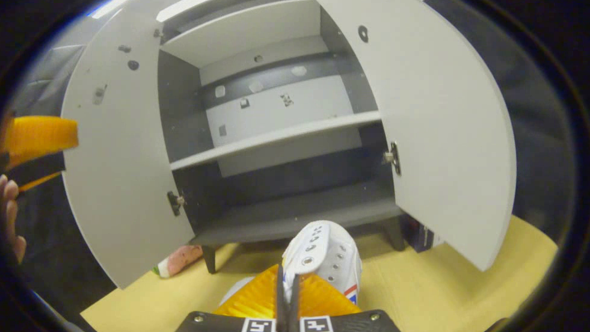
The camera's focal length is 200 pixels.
[INFO] the dark box at pixel (421, 239) observed depth: 312mm.
[INFO] the surface at (252, 62) observed depth: 618mm.
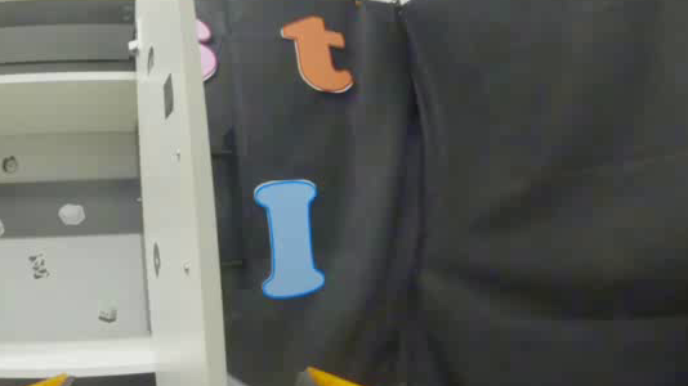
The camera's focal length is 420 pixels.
[INFO] the surface at (468, 94) observed depth: 1150mm.
[INFO] the surface at (105, 292) observed depth: 669mm.
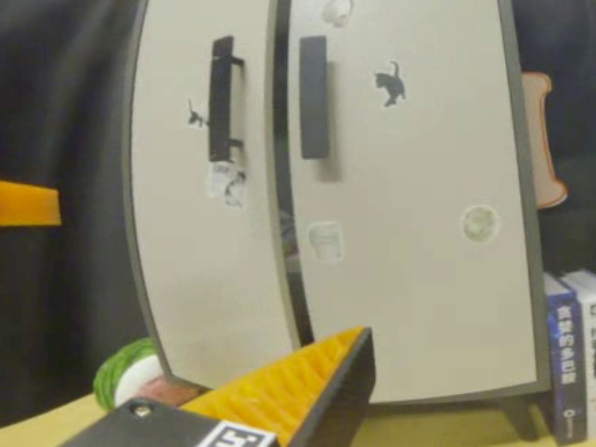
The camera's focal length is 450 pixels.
[INFO] the surface at (451, 407) observed depth: 624mm.
[INFO] the surface at (556, 363) observed depth: 458mm.
